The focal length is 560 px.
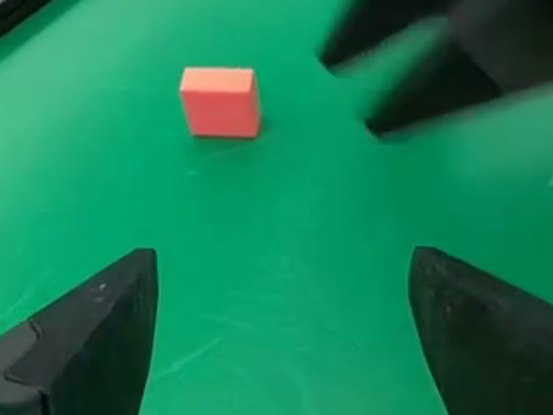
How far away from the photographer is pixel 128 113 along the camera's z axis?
276 millimetres

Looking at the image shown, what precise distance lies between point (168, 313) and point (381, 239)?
0.289ft

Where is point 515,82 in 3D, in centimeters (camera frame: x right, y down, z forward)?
(6.6, -3.5, 15.8)

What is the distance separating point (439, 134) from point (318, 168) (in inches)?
2.21

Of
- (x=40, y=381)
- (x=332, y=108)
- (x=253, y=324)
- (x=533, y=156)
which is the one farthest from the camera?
(x=332, y=108)

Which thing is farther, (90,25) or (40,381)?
(90,25)

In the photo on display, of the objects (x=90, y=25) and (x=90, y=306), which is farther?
(x=90, y=25)

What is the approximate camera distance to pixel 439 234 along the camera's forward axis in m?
0.225

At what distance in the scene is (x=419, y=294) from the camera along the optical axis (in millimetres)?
106

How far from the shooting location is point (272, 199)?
24.0 cm

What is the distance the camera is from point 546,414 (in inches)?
2.79

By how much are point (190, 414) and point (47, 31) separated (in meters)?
0.241

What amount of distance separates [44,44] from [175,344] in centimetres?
20.6

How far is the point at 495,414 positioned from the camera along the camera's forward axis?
0.082m

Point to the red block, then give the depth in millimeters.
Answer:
[220,101], 242 millimeters

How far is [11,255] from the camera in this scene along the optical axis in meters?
0.234

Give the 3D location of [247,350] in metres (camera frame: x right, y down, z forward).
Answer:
(-0.011, 0.051, 0.205)

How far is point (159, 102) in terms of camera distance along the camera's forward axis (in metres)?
0.278
